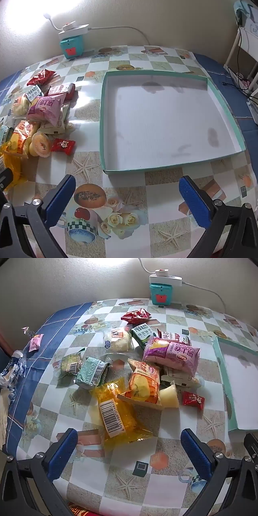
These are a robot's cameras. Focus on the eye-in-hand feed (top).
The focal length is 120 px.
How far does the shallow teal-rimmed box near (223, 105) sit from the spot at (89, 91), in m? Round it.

About 0.34 metres

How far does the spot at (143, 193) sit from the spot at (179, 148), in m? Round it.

About 0.10 metres

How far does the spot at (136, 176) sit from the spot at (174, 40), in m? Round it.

About 0.56 metres

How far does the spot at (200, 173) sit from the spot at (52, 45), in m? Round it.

About 0.67 metres

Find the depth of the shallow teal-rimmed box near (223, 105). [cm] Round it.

About 25 centimetres

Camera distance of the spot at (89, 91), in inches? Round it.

About 11 inches

